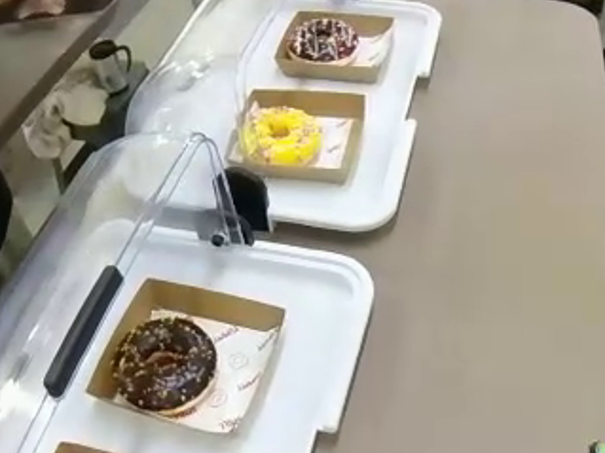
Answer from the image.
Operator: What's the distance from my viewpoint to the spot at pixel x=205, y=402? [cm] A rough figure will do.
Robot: Looks like 58 cm.
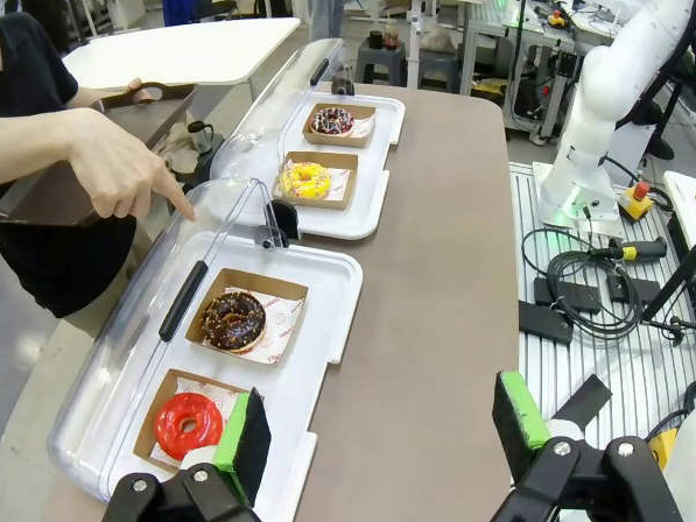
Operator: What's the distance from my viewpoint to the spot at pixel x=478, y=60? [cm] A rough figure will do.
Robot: Looks like 256 cm.
